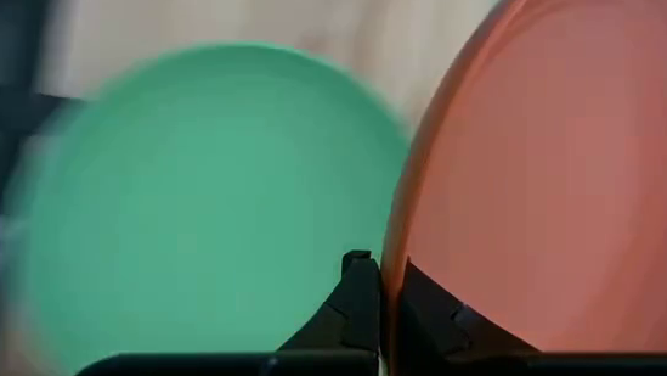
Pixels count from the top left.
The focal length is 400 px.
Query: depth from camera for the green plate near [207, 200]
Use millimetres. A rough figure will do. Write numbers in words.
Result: Two hundred sixty-eight millimetres
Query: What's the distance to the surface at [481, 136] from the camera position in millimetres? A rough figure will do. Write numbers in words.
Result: One hundred fifteen millimetres
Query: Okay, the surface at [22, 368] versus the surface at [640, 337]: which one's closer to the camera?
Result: The surface at [640, 337]
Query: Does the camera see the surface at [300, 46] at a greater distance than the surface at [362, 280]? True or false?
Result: True
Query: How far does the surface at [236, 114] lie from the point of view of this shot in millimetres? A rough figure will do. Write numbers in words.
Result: Two hundred sixty-three millimetres
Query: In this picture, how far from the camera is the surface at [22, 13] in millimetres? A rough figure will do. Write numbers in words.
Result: Two hundred forty millimetres
